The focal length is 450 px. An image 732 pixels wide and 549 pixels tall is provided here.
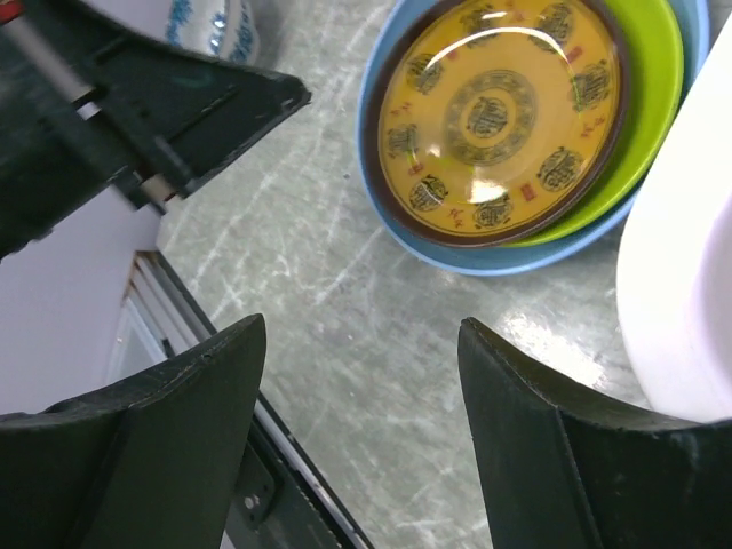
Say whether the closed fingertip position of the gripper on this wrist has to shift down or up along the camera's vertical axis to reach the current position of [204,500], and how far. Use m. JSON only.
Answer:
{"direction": "down", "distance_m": 0.032}

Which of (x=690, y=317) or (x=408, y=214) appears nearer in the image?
(x=690, y=317)

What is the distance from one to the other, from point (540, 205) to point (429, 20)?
13.5cm

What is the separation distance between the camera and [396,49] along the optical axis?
0.282 m

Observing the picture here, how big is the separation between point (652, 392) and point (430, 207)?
206 mm

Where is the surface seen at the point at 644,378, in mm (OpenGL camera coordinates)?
(44, -17, -73)

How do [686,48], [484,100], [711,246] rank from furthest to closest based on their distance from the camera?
[484,100] > [686,48] > [711,246]

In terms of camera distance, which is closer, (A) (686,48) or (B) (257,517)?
(A) (686,48)

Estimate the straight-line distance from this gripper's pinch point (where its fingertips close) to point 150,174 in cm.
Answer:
11.2

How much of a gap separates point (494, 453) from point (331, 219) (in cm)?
28.8

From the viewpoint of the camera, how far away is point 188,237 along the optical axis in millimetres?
535

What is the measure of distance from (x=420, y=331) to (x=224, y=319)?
0.832 ft

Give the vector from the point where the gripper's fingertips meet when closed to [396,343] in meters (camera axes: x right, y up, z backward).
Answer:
(0.021, -0.033, -0.174)

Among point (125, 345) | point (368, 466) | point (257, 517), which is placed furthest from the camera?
point (125, 345)

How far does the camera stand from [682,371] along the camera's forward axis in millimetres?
69

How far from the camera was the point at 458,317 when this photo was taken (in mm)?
290

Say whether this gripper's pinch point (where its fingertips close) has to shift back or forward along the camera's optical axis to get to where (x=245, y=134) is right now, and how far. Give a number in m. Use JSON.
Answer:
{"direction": "forward", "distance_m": 0.063}

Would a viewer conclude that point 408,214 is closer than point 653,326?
No

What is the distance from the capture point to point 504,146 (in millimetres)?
249

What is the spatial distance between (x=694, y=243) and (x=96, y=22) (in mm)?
210

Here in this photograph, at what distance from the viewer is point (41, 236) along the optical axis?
0.185m

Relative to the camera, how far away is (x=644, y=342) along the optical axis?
2.87 inches

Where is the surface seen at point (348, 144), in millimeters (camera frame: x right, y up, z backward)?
(-21, 102, -358)

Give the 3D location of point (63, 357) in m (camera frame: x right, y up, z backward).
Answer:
(-0.439, -0.120, -0.626)

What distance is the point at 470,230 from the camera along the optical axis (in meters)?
0.251

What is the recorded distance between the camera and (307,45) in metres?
0.394

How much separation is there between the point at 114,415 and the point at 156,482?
0.017 m
